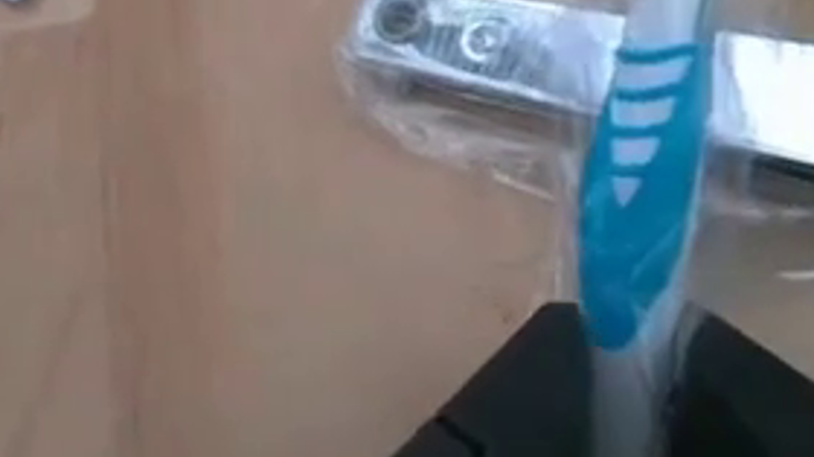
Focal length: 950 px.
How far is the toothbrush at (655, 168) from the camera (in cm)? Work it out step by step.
True span ≈ 1.2 cm
Opposite edges: (587, 159), (702, 175)
Span in the image = √((702 - 587)² + (175 - 159)²) = 116 px
Distance = focal length · true span / span in the image = 950 · 1.2 / 116 = 9.8 cm
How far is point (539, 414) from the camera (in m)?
0.075
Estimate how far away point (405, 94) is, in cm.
11.7
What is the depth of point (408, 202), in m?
0.114
